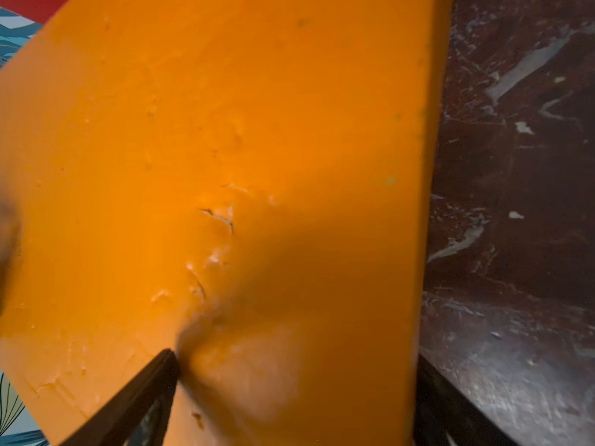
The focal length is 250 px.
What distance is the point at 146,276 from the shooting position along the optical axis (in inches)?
4.11

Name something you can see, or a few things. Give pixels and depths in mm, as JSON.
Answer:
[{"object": "orange shoebox", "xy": [206, 134], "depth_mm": 86}]

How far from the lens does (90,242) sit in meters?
0.128

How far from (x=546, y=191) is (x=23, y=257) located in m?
0.342

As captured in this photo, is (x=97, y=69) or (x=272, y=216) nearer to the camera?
(x=272, y=216)

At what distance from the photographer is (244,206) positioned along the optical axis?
0.080m

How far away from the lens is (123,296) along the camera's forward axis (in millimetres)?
113

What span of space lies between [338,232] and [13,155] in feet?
0.930

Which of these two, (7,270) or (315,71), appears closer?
(315,71)

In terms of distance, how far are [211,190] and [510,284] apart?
0.500 feet

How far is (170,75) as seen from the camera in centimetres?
9.5

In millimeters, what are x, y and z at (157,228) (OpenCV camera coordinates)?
(-58, 2, 100)

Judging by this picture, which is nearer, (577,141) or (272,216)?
(272,216)

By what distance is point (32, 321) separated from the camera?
0.584ft

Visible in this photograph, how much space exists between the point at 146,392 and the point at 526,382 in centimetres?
17.1

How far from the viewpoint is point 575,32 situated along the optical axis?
118 mm

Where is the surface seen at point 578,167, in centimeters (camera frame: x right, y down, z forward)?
(12.7, -2.4, 11.9)

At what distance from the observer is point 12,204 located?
20.0 centimetres
